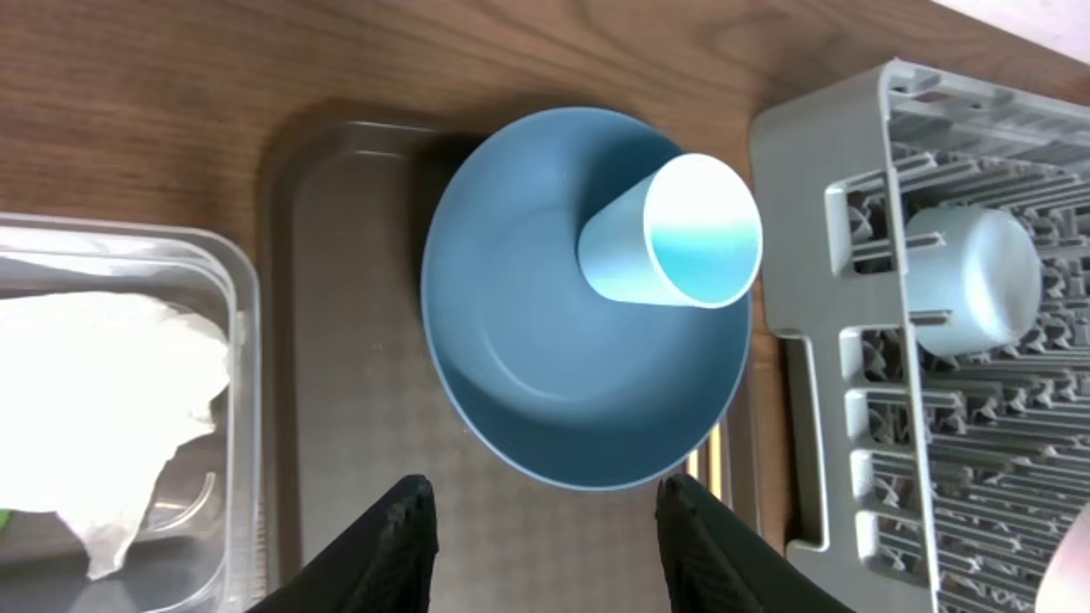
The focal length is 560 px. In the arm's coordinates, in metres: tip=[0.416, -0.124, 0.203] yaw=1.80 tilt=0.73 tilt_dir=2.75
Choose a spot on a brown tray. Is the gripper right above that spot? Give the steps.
Brown tray: pixel (547, 547)
Spot straight below the gripper: (355, 413)
Error right in the picture: about 0.110 m
Error up in the picture: about -0.079 m
Picture right, in the arm's axes = (cos(yaw), sin(yaw)) = (cos(1.80), sin(1.80)) = (-0.227, 0.974)
Picture up, in the arm's axes = (-sin(yaw), cos(yaw)) = (-0.974, -0.227)
Move = error right * picture right + error up * picture up = 0.110 * (-0.227, 0.974) + (-0.079) * (-0.974, -0.227) = (0.052, 0.125) m
Target = tip + move = (0.416, -0.124) + (0.052, 0.125) = (0.468, 0.001) m
Length of the move = sqrt(0.052^2 + 0.125^2) = 0.135 m
Lined up (within 0.02 m)? 0.135 >= 0.02, so no
